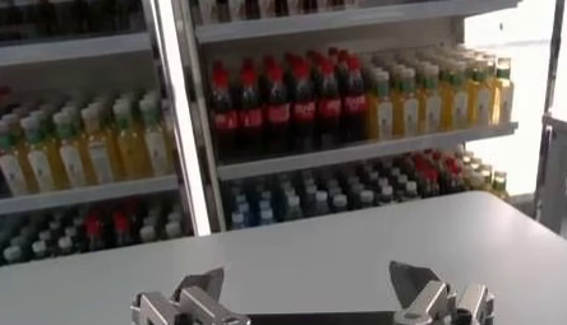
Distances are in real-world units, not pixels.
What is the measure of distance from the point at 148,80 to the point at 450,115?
0.947m

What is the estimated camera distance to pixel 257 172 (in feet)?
3.756

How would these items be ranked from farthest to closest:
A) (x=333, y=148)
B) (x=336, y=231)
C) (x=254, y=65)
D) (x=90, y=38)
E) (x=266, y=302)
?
(x=254, y=65), (x=333, y=148), (x=90, y=38), (x=336, y=231), (x=266, y=302)

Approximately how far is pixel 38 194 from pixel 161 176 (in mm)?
316

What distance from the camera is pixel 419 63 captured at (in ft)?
4.049

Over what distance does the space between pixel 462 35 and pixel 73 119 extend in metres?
1.307

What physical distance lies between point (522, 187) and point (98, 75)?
1.927 metres

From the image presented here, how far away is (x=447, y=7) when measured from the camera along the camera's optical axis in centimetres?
112.2

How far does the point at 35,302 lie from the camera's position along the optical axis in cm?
50.5

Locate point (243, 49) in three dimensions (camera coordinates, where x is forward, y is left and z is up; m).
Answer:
(1.397, 0.132, 0.372)

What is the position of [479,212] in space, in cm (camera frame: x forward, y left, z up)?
(60.6, -29.1, -7.4)

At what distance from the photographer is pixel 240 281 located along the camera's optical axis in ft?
1.648

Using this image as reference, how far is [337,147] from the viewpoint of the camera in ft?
3.871

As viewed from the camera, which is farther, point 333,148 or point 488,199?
point 333,148

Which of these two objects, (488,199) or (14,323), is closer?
(14,323)

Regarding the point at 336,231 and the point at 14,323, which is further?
the point at 336,231

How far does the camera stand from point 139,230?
121.2 centimetres

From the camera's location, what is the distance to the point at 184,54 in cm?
102.8

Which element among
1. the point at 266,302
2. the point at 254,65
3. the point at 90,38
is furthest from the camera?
the point at 254,65

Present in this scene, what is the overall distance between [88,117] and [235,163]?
390 millimetres

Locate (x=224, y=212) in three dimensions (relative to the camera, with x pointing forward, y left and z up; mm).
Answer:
(1167, 165, -139)

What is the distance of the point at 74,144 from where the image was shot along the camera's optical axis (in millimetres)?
1094

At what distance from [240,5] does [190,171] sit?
0.446 meters
